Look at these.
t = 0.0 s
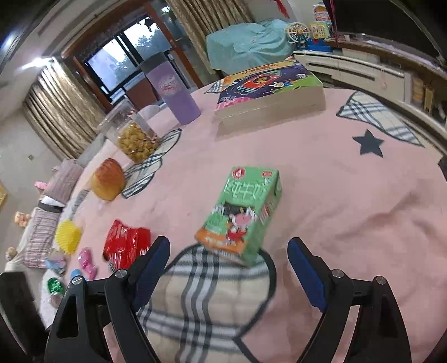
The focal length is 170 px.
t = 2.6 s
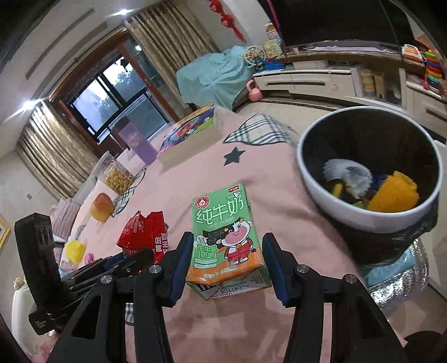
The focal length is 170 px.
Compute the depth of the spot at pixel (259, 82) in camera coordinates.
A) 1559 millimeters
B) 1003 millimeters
A
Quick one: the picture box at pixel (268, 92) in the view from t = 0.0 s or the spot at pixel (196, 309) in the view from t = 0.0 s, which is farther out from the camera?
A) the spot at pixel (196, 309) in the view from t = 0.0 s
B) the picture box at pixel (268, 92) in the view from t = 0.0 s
B
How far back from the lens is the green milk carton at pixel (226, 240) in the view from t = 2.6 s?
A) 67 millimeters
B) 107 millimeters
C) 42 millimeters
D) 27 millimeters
B
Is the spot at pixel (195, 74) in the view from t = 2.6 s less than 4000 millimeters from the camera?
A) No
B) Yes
B
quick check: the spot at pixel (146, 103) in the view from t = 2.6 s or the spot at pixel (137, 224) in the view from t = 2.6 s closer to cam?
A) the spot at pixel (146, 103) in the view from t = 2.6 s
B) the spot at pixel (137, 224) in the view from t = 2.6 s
B
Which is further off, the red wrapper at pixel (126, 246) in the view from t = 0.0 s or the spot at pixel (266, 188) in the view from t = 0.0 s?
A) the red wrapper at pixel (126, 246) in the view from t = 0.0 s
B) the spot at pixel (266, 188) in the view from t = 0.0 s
A
